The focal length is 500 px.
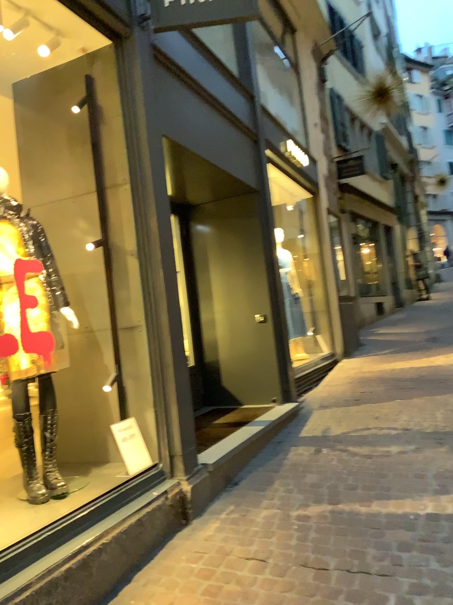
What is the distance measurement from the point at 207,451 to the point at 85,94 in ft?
8.46

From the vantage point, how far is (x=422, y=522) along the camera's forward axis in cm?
255

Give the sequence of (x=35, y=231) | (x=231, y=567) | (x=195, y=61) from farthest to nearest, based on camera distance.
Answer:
(x=195, y=61) > (x=35, y=231) > (x=231, y=567)

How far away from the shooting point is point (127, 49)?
3.19 m

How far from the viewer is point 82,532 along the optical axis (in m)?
2.34

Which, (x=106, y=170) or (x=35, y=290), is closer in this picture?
(x=35, y=290)

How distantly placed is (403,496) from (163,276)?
191 centimetres

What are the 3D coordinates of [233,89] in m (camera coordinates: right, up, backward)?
(0.08, 1.97, -4.80)

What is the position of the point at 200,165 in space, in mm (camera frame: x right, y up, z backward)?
(-207, 1084, -4168)

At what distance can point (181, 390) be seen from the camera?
124 inches

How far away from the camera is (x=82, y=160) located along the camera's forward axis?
3342 mm

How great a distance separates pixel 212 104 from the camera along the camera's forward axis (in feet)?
14.1

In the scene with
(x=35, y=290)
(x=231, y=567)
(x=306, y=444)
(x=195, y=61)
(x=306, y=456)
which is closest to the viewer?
(x=231, y=567)

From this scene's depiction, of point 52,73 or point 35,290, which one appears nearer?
point 35,290

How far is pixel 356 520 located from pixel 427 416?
74.6 inches

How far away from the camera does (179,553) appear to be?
256 cm

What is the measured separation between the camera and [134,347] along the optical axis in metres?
3.14

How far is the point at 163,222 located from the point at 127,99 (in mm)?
825

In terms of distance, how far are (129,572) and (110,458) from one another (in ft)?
2.67

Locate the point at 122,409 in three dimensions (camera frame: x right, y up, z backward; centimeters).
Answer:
(-65, -71, -317)

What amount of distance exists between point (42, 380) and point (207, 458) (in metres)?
1.33

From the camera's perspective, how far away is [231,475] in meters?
3.49
